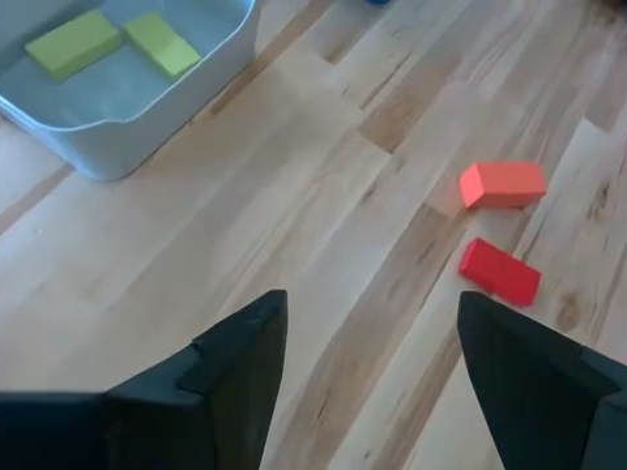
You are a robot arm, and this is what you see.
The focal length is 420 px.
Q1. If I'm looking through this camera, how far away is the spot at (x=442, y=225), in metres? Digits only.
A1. 0.345

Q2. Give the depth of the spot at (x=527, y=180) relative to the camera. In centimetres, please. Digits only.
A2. 33.6

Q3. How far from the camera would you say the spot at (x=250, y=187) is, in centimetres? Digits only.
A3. 33.2

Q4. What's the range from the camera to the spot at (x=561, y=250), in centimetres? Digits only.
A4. 35.3

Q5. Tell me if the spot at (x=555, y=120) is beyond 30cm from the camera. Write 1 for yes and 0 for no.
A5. 1

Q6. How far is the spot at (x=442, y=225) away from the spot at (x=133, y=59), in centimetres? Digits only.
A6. 28.4

